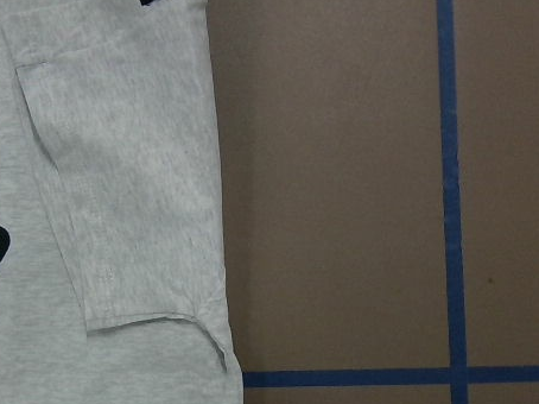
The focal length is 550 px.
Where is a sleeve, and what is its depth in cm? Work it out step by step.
Pixel: (113, 62)
Edges: (37, 175), (219, 161)
Apparent size = √((219 - 37)² + (175 - 161)²) = 183 px
True size ≈ 11.7 cm
Distance from the camera = focal length × true size / apparent size = 550 × 11.7 / 183 = 35.2 cm
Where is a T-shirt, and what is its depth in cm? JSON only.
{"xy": [26, 374], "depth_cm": 34.7}
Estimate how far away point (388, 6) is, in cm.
34.2
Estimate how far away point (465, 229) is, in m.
0.33
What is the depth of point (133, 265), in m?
0.34
